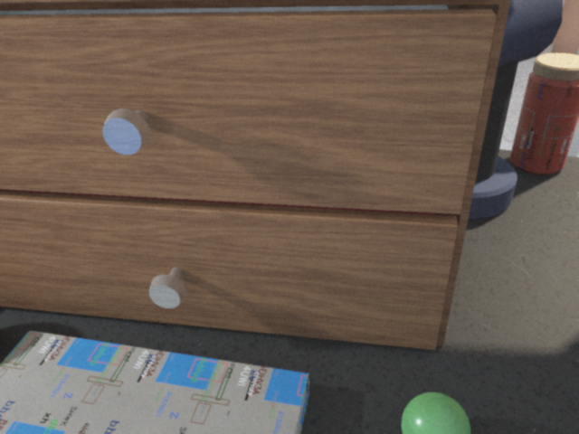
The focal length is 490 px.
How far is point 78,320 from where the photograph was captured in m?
0.440

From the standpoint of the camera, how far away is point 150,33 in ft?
0.915

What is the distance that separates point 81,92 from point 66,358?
0.667ft

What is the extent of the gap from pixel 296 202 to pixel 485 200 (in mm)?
280

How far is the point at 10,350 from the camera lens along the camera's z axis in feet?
1.363

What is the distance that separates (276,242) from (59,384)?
0.189m

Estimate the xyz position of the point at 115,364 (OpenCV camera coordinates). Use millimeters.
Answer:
(-131, 112, 369)

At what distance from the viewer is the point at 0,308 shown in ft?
1.502

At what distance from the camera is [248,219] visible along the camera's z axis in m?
0.343

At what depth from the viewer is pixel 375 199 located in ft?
1.037

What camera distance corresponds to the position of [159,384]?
352mm

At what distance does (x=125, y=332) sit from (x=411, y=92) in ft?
1.021

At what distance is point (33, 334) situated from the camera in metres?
0.398

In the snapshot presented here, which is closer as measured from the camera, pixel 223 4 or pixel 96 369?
pixel 223 4

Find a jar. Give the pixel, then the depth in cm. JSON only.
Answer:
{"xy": [547, 115], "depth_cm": 56.1}

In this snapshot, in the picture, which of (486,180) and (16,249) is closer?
(16,249)

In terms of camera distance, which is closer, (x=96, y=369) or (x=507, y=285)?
(x=96, y=369)

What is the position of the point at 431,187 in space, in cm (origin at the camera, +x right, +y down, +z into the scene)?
(8.9, -1.8, 30.4)
